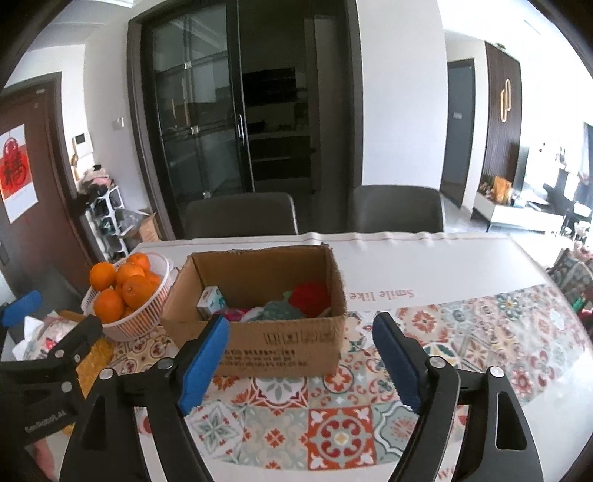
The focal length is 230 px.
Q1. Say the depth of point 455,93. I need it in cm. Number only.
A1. 201.8

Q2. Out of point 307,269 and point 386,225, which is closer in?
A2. point 307,269

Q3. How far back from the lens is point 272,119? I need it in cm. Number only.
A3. 287.9

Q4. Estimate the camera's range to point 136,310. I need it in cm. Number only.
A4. 34.5

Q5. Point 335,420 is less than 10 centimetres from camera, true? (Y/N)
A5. N

